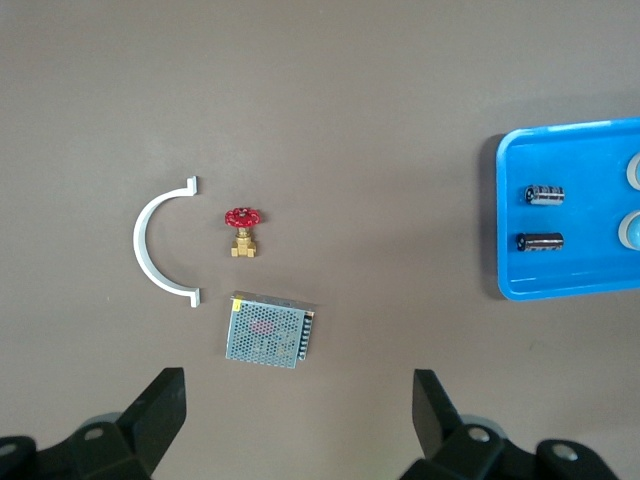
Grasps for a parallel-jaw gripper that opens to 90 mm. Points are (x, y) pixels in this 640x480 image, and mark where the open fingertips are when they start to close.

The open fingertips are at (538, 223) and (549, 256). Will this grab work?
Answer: Yes

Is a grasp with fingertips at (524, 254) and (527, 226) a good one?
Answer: Yes

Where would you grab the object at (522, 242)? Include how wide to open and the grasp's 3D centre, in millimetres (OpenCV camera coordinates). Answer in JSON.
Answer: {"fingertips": [[534, 253], [536, 226]], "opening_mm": 45, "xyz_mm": [338, -6, 614]}

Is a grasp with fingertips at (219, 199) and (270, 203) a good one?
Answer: No

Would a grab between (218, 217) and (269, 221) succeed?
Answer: Yes

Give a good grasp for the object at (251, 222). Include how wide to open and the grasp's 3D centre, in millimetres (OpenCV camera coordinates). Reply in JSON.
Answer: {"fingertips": [[244, 201], [244, 230]], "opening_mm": 44, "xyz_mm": [-119, -42, 582]}

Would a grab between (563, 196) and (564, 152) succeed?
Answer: No

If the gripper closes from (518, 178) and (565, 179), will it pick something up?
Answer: No

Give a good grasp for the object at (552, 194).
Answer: [[539, 209], [542, 178]]

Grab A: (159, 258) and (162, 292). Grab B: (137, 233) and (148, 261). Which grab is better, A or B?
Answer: A

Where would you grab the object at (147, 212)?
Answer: [[130, 239], [151, 239]]

